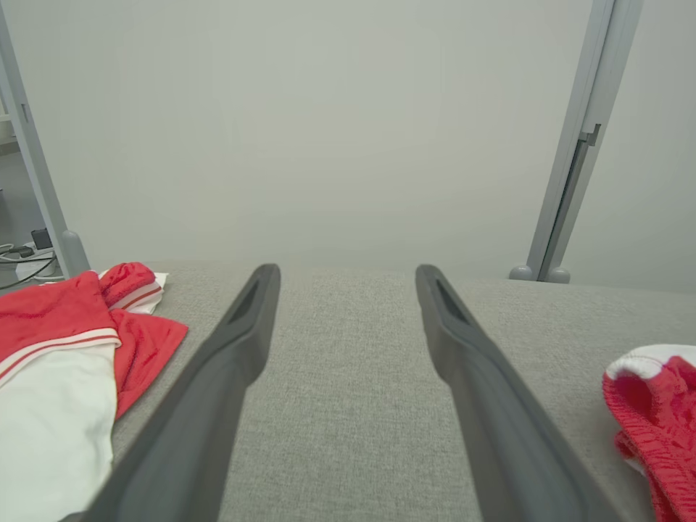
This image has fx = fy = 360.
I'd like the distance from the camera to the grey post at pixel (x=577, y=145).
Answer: 570 millimetres
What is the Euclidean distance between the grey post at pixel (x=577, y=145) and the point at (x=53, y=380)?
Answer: 721 millimetres
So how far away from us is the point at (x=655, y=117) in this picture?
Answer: 517 millimetres
